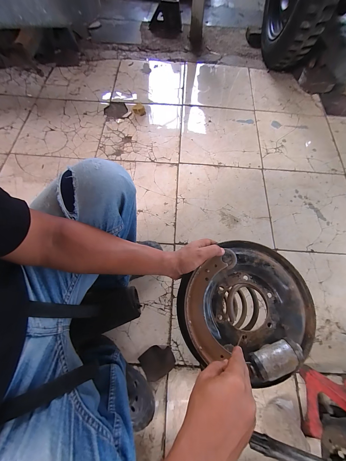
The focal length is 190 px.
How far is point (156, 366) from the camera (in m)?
0.596
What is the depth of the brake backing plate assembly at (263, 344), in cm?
36.9
